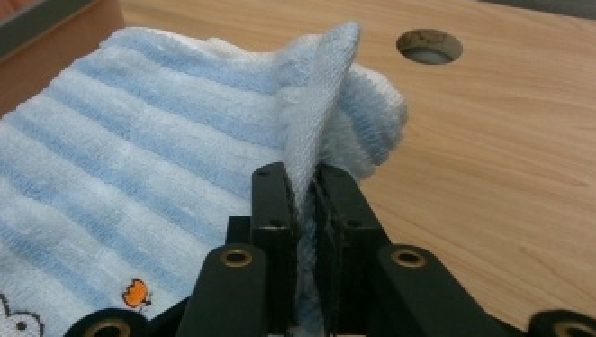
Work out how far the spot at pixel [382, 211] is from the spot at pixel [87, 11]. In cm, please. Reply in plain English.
Straight-line distance, the spot at pixel [382, 211] to the spot at pixel [87, 11]: 21.4 cm.

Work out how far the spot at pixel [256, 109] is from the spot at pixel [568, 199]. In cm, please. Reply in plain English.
Straight-line distance, the spot at pixel [256, 109] to the spot at pixel [568, 199]: 17.5 cm.

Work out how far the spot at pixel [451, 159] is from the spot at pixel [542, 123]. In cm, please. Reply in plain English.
Straight-line distance, the spot at pixel [451, 159] to the spot at pixel [542, 123]: 6.9 cm.

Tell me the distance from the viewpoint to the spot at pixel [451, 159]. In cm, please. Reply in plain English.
Measured from the camera, the spot at pixel [451, 159] is 24.1 cm away.

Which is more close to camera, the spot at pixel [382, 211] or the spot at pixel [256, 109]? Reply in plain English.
The nearer to the camera, of the spot at pixel [382, 211] and the spot at pixel [256, 109], is the spot at pixel [256, 109].

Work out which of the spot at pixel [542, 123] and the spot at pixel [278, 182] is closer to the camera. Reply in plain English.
The spot at pixel [542, 123] and the spot at pixel [278, 182] differ in depth, and the closer of them is the spot at pixel [278, 182].

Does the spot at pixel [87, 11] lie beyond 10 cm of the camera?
Yes.

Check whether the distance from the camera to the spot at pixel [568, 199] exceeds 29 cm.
No.

